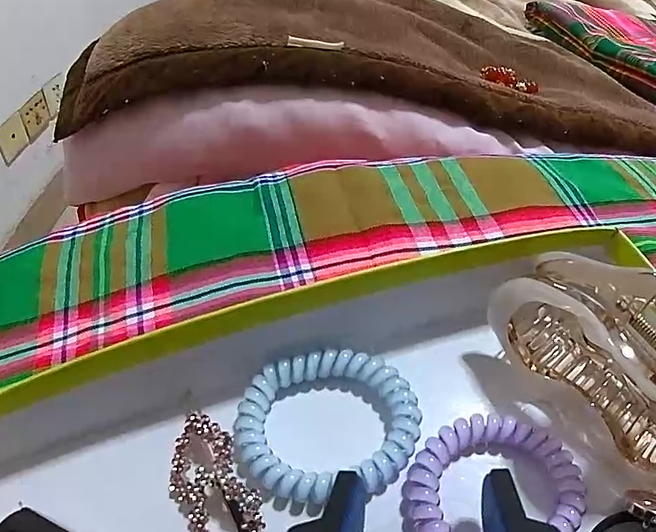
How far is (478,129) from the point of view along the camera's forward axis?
0.328 m

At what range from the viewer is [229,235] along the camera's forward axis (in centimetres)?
20.2

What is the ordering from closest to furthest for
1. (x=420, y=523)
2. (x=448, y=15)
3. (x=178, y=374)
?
1. (x=420, y=523)
2. (x=178, y=374)
3. (x=448, y=15)

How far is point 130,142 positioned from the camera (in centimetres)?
33.1

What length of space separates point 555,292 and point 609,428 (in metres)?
0.048

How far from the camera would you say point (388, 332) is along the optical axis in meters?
0.157

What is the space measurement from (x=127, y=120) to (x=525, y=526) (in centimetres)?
35.6

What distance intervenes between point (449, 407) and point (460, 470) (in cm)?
2.2

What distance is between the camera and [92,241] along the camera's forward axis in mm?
206

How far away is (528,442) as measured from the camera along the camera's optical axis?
13.0 cm

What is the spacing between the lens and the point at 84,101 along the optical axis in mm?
330

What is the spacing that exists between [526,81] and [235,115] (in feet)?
0.866

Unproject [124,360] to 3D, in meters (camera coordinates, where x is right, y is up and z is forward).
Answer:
(-0.062, -0.025, 0.133)

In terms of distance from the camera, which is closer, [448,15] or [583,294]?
[583,294]

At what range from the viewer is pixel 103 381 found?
0.436 feet

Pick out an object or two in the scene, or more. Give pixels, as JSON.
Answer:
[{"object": "purple coil tie", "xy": [423, 493]}]

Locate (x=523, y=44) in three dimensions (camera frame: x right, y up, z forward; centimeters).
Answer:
(19.3, 24.9, 44.4)

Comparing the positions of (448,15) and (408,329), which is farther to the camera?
(448,15)
